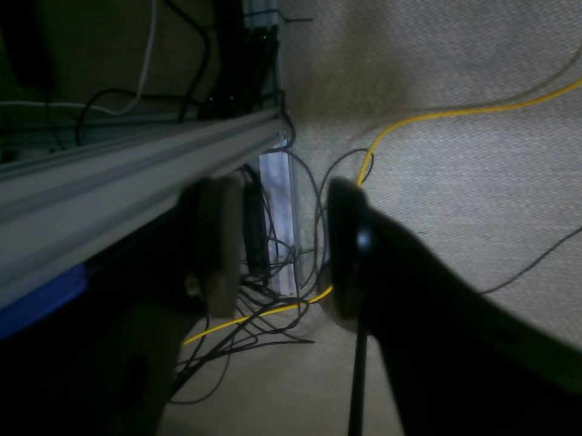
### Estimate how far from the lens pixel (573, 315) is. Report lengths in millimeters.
732 millimeters

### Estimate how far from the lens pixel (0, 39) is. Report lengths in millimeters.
810 millimeters

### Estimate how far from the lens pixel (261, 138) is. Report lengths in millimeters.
547 millimeters

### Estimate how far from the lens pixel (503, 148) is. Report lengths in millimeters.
647 millimeters

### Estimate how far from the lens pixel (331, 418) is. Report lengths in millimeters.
994 millimeters

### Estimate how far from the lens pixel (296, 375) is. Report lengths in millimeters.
958 millimeters

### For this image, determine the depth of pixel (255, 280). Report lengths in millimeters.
807 millimeters

